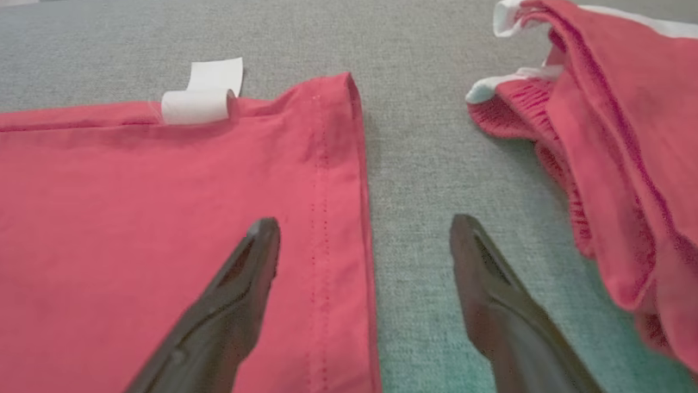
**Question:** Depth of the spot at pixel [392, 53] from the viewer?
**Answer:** approx. 21.2 centimeters

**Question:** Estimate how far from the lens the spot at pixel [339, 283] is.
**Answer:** approx. 13.5 centimeters

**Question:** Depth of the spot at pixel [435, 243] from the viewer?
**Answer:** approx. 14.5 centimeters

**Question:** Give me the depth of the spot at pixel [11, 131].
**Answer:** approx. 17.9 centimeters

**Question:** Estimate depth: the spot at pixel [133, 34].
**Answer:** approx. 23.5 centimeters

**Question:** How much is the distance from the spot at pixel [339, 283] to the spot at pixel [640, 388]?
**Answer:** approx. 9.2 centimeters

